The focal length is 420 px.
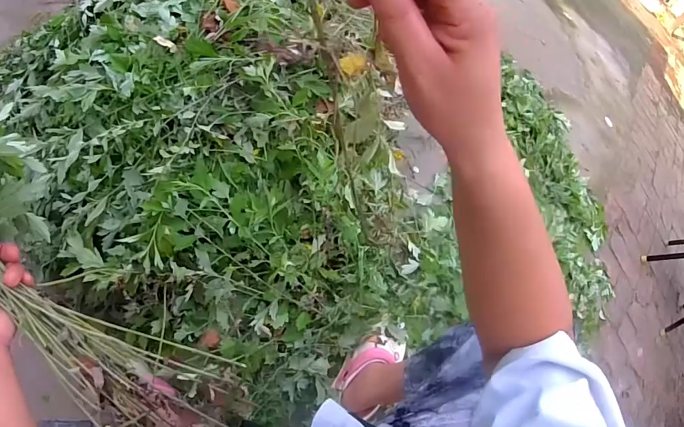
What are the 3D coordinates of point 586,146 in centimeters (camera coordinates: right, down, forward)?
(97.8, -26.6, 141.7)

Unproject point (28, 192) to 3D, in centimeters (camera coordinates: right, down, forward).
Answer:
(-32.5, -2.7, 34.4)

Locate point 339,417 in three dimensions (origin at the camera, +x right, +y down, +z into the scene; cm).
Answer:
(0.4, 21.5, 40.3)

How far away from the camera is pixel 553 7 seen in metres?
1.904

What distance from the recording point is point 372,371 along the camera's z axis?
2.408ft

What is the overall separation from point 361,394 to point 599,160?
132.2cm

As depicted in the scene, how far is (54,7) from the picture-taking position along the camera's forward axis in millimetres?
895

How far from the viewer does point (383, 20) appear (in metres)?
0.186

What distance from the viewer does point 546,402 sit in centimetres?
23.1

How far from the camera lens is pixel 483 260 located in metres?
0.277

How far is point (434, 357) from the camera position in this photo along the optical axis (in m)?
0.626

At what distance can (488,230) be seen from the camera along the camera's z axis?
0.253 m

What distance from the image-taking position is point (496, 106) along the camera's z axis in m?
0.203
